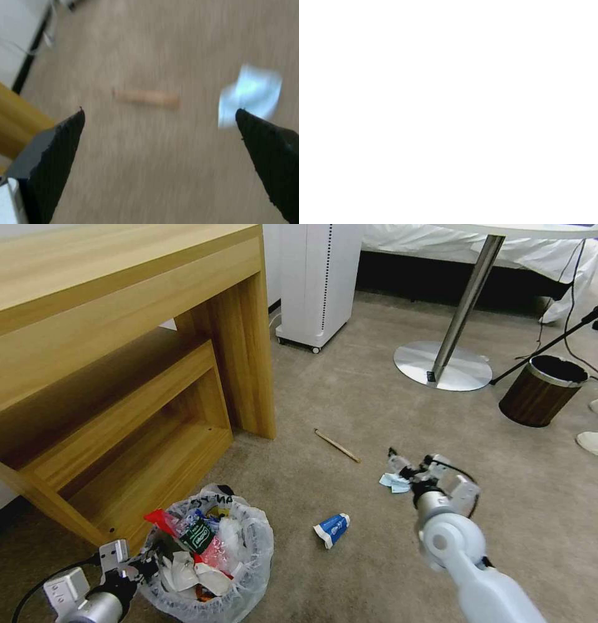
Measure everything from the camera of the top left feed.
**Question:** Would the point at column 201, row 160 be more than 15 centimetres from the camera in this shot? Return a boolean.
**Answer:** true

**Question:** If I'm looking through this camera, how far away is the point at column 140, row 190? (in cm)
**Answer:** 38.8 centimetres

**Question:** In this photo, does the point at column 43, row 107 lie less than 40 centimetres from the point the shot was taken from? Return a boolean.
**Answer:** false

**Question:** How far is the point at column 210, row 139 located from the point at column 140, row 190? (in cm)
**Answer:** 16.4 centimetres

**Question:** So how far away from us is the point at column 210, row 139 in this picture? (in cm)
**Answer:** 34.6 centimetres

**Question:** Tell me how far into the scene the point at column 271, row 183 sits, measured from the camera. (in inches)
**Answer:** 3.7 inches

